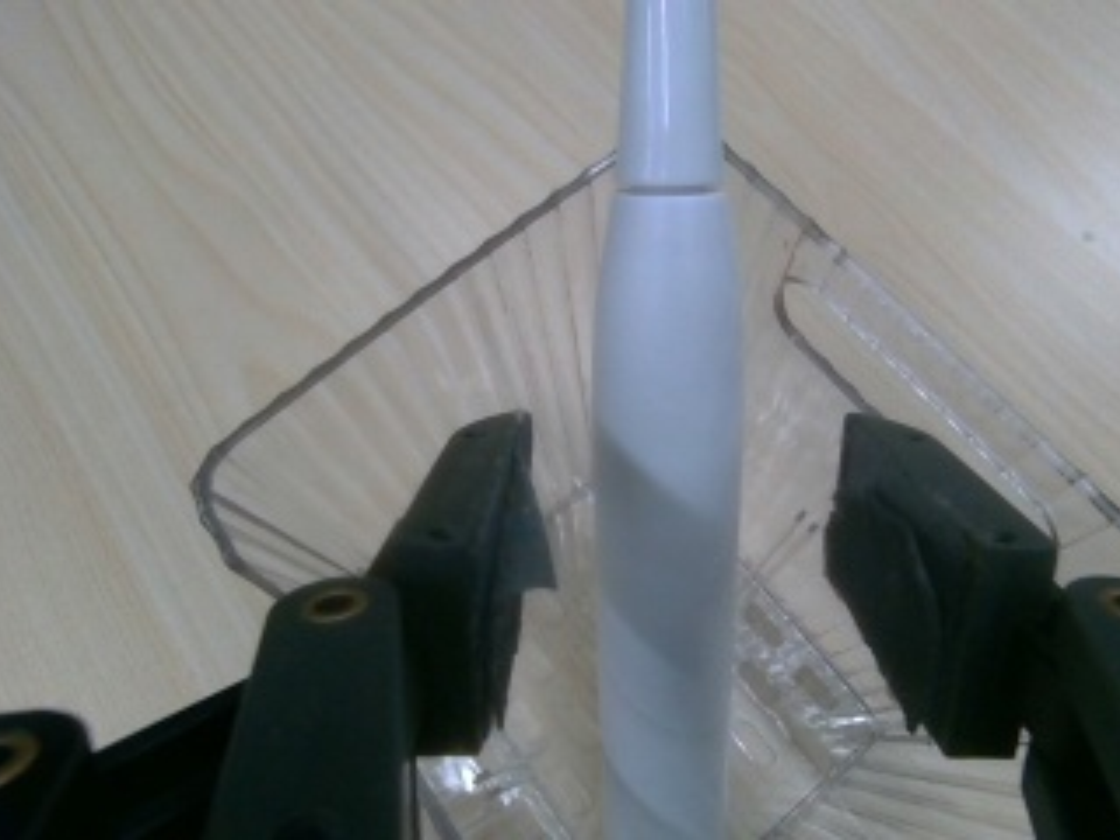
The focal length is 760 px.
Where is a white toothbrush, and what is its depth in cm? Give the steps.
Location: (670, 379)
Edge pixels: (596, 420), (740, 420)
Size in pixels = 740 - 596 = 144 px
True size ≈ 1.7 cm
Distance from the camera = focal length * true size / size in pixels = 760 * 1.7 / 144 = 9.0 cm
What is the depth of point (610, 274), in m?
0.087
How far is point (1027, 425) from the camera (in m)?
0.226
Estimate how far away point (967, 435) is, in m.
0.217
